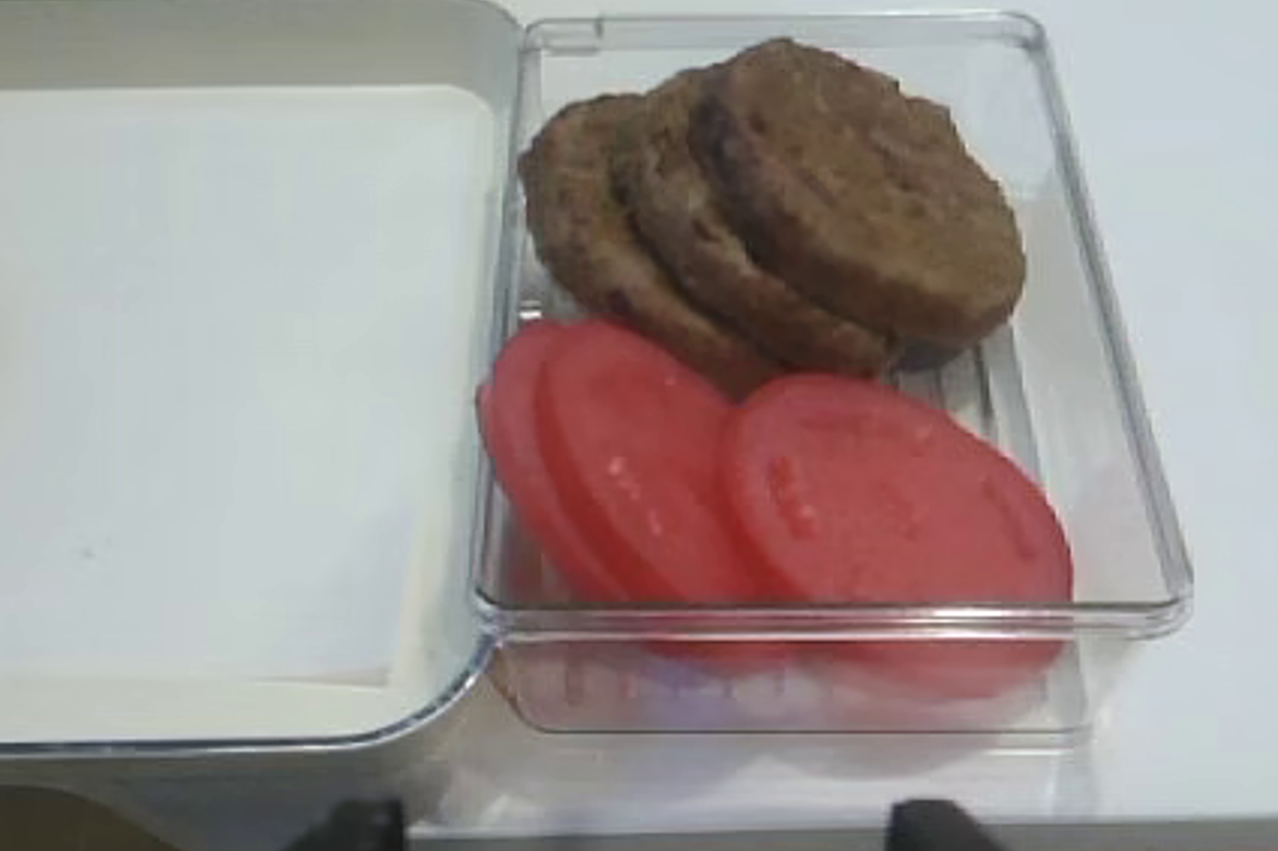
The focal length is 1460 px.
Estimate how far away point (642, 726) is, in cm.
30.6
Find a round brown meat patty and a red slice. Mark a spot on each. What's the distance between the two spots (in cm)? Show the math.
Round brown meat patty: pixel (852, 184), depth ≈ 34.2 cm
Red slice: pixel (509, 422), depth ≈ 28.0 cm
Gap across the image ≈ 9.7 cm
Depth gap = 34.2 - 28.0 = 6.2 cm
Straight-line distance = √(gap across the image² + depth gap²) = √(9.7² + 6.2²) = 11.5 cm
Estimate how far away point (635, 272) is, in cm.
32.5
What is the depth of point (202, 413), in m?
0.363
